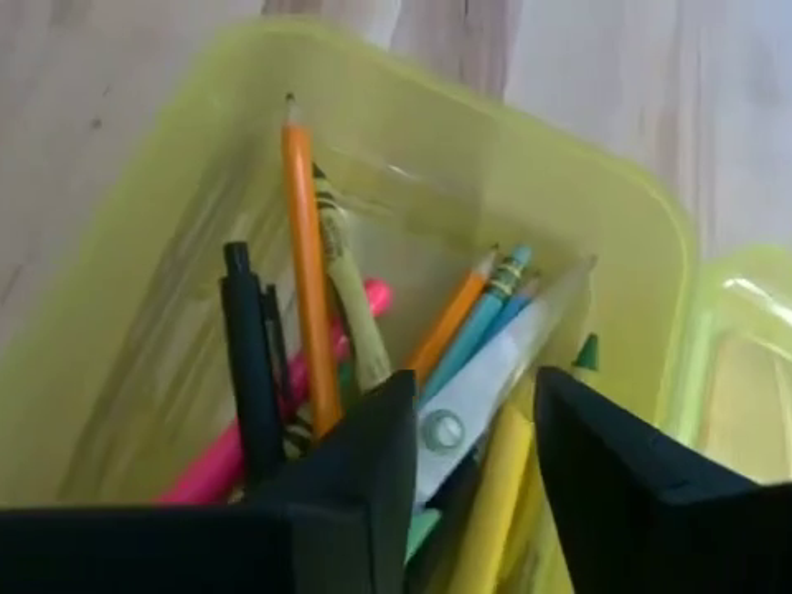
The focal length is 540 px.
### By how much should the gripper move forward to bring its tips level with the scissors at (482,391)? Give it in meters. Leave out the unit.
0.029

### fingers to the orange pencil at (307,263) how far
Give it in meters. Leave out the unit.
0.053

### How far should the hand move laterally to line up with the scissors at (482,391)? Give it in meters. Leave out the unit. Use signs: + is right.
0.005

